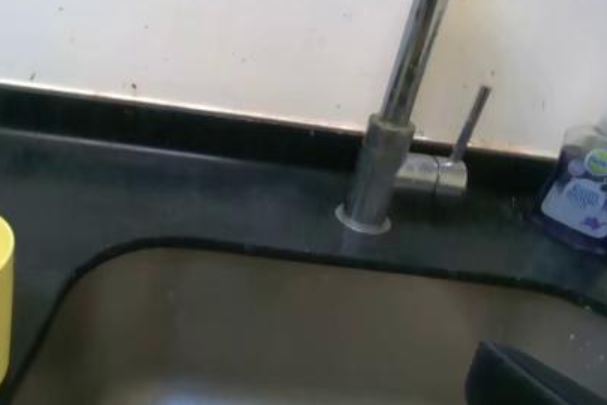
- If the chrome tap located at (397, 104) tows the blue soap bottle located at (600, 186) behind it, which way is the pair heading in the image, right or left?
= left
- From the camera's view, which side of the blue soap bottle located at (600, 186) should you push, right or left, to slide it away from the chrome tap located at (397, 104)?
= left
